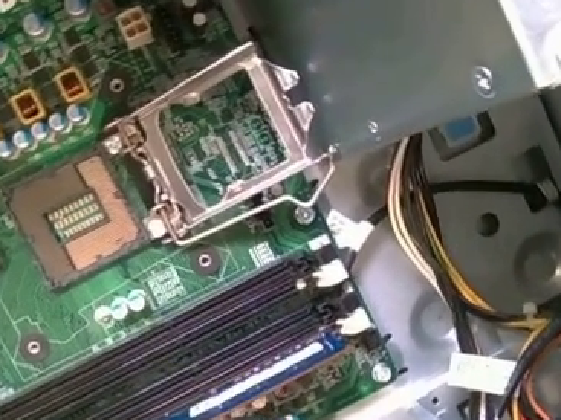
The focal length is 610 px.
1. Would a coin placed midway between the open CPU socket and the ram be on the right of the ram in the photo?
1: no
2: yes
1
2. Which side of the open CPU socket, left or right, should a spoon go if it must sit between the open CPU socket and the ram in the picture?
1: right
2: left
1
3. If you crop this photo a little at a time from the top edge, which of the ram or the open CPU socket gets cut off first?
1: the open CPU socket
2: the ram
1
